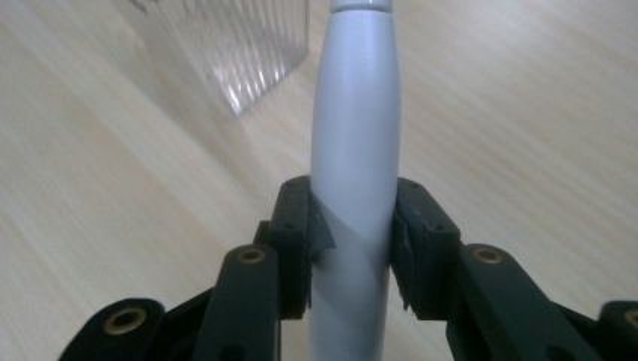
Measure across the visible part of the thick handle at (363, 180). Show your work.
Real size: about 2.3 cm
Endpoints: (310, 178), (396, 182)
Size in the image = sqrt((396 - 310)^2 + (182 - 178)^2) = 86 px
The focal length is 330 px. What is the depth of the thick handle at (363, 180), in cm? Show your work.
Depth = focal length * real size / size in the image = 330 * 2.3 / 86 = 8.8 cm
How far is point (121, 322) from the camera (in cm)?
5.7
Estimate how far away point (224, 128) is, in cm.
22.6
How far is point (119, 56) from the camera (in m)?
0.24
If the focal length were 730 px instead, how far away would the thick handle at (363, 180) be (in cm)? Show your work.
Depth = focal length * real size / size in the image = 730 * 2.3 / 86 = 19.5 cm
